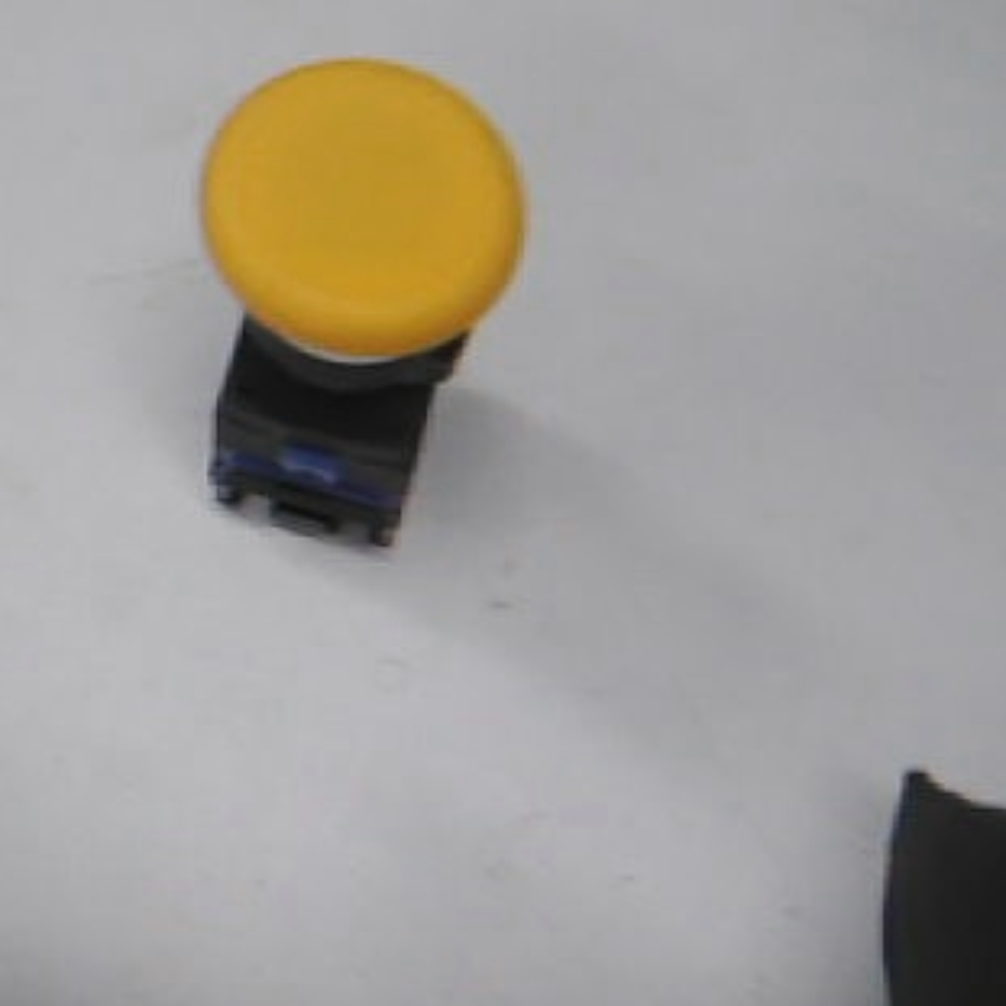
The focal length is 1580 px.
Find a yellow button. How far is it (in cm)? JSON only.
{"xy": [360, 198], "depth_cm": 18.5}
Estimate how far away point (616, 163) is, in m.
0.274
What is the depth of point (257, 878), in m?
0.230
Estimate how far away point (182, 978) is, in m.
0.224
